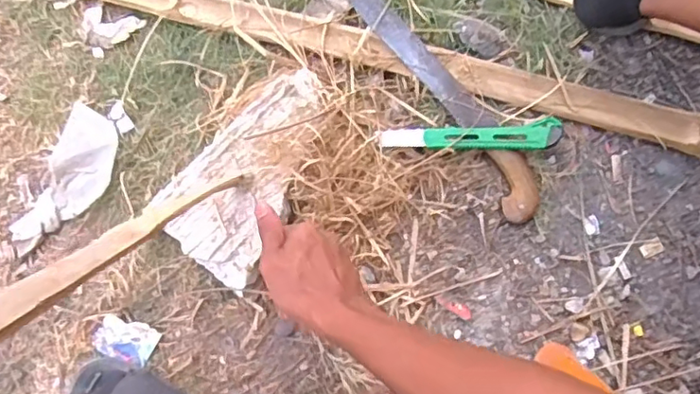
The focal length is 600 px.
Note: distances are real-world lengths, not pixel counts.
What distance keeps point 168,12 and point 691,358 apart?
68.5 centimetres

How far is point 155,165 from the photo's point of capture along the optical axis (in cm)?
65.9

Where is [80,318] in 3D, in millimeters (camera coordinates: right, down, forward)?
(-286, 129, 643)

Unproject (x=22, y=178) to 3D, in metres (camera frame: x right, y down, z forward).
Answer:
(-0.372, -0.021, 0.680)

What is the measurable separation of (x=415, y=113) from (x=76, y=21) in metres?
0.417

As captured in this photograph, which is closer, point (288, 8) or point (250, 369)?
point (250, 369)

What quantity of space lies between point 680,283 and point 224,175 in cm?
48.7

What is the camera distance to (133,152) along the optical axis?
66.0cm

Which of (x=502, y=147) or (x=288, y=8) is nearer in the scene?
(x=502, y=147)

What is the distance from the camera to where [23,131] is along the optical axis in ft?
2.246

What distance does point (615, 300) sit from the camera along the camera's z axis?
627mm

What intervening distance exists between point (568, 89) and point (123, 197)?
1.636 feet

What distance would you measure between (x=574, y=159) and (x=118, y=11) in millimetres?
555

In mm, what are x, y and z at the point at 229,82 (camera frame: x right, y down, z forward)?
(-135, -128, 666)

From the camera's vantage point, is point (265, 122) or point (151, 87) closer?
point (265, 122)

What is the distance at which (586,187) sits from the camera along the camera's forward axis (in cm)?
64.5

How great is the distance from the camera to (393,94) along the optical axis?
66.2cm

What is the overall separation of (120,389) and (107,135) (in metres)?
0.269

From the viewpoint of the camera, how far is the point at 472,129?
2.056ft

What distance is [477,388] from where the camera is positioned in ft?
1.063

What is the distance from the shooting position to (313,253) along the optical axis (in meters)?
0.489
